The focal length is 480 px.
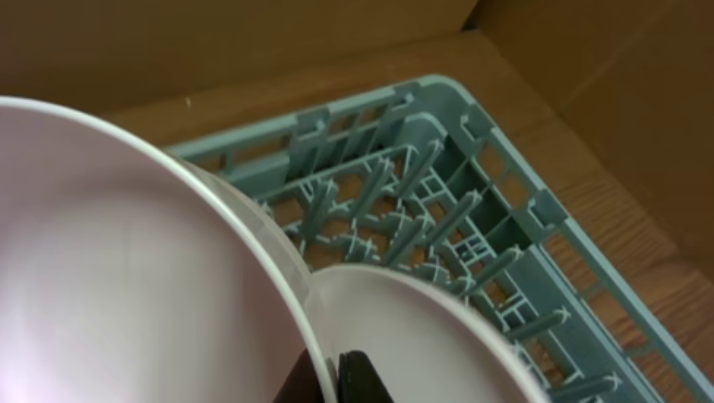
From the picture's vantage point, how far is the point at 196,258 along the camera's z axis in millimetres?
126

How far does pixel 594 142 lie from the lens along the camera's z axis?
0.587 metres

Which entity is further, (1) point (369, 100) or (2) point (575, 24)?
(2) point (575, 24)

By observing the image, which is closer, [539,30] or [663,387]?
[663,387]

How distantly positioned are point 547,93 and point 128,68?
1.610 feet

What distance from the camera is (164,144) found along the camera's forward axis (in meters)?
0.419

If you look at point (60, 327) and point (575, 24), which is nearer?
point (60, 327)

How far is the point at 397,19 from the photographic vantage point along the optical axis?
55.4cm

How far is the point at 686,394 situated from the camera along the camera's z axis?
0.334 m

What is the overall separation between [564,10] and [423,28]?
0.532 ft

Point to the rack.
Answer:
(455, 207)

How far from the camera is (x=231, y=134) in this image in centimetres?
31.8

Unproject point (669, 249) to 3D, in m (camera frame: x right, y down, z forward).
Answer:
(0.345, 0.053, 0.541)

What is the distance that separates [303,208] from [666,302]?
387 mm

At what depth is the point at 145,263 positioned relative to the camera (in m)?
0.130

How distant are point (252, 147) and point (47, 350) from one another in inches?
9.25

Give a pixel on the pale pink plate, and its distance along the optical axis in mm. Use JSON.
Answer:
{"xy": [60, 292], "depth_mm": 132}

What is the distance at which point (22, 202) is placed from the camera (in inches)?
4.74

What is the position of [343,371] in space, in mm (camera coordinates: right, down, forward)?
(-3, 29, 82)
